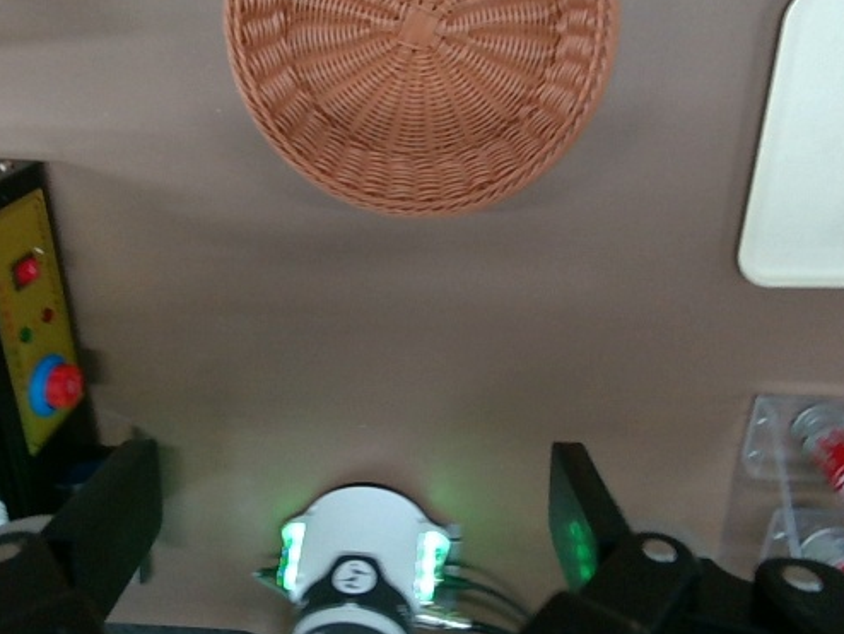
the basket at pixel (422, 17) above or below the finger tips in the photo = above
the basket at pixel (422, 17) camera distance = 20.8 in
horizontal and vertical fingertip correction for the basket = right by 1.0 in and up by 6.5 in
